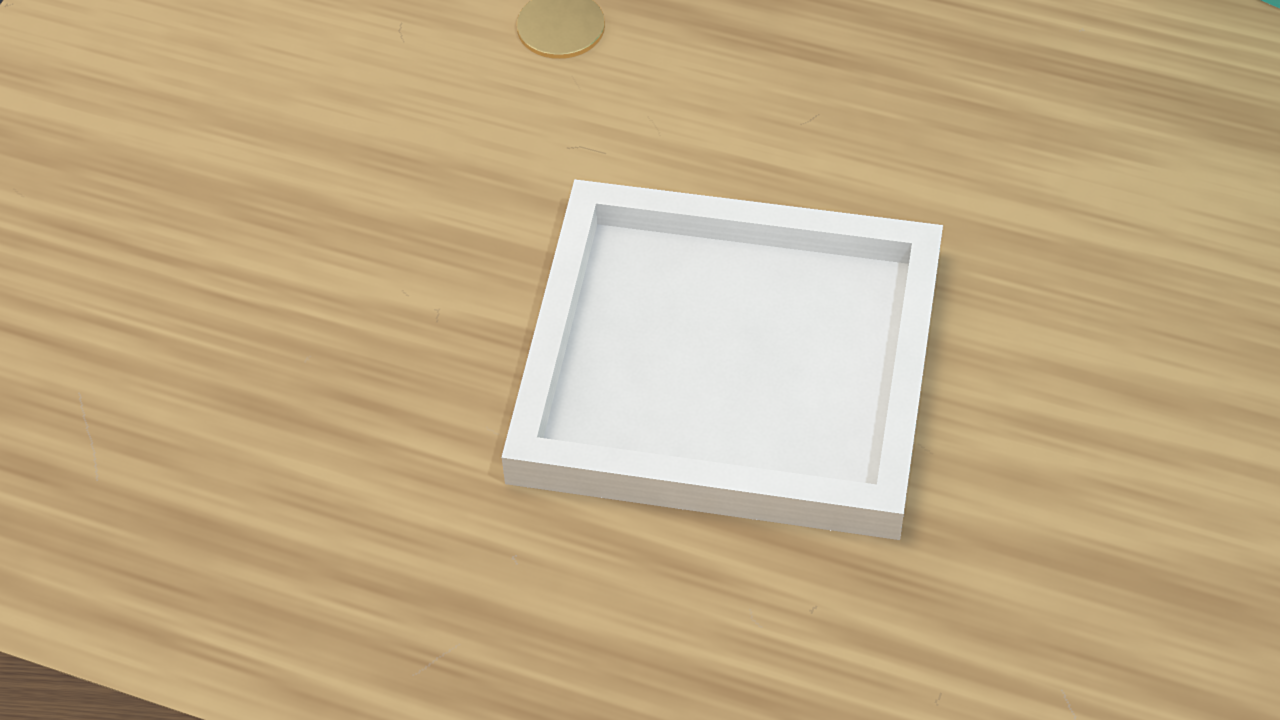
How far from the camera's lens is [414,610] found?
510 mm

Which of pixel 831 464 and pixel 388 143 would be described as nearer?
pixel 831 464

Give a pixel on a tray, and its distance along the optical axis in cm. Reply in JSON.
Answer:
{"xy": [728, 359], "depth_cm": 54.5}

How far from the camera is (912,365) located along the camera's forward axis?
533 millimetres

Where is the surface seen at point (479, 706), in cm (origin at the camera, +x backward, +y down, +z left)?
(-49.6, 7.5, 3.5)

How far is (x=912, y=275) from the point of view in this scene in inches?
21.60

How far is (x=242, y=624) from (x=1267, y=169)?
0.279 meters

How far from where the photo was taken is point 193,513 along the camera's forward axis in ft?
1.729

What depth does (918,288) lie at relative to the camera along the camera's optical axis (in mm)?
546

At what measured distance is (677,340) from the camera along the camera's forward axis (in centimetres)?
54.9

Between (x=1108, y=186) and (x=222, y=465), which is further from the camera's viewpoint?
(x=1108, y=186)

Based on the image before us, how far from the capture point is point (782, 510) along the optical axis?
0.517m

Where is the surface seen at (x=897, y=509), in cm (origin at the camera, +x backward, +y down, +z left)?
(-51.0, 3.3, -5.7)

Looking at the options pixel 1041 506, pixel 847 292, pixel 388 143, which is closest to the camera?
pixel 1041 506

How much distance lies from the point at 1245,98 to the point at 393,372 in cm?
23.2

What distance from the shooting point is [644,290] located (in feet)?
1.831

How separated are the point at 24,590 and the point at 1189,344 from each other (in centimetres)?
27.8

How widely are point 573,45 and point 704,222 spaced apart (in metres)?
0.076
